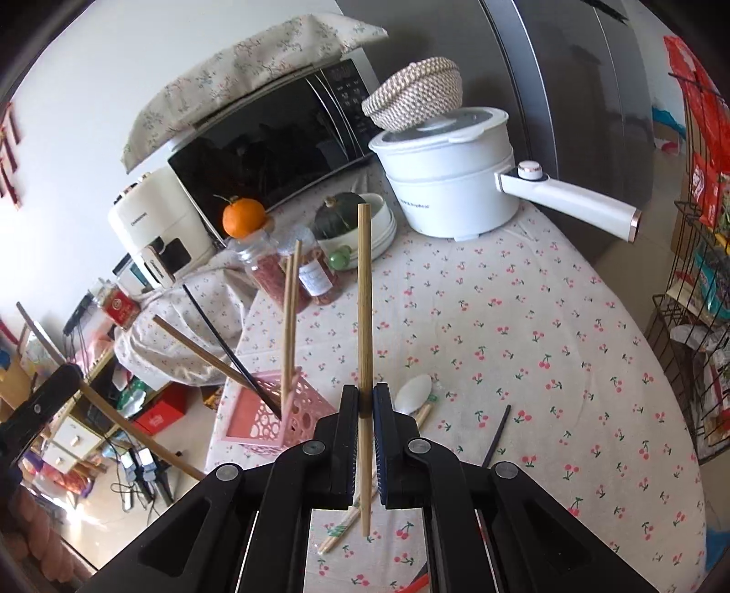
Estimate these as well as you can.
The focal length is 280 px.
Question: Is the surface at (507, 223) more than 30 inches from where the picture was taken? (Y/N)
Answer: N.

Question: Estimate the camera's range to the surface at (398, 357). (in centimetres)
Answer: Approx. 33.2 centimetres.

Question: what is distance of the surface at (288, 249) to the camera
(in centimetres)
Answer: Approx. 37.5 centimetres.

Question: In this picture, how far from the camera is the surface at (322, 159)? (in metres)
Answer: Approx. 0.532 metres.

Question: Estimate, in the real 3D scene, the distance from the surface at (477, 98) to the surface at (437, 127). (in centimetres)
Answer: Approx. 22.8 centimetres.

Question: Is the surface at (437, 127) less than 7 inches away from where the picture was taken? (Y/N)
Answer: N.

